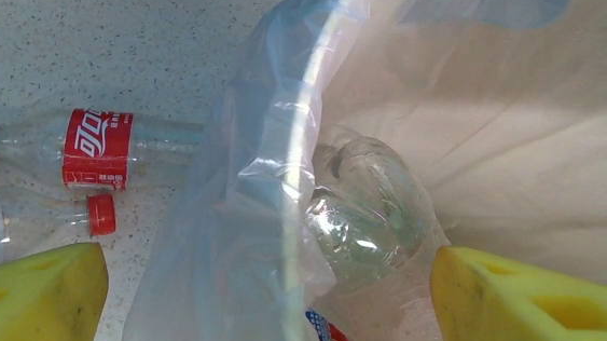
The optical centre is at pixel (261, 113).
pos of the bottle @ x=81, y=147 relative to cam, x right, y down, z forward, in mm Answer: -132, 25, 306
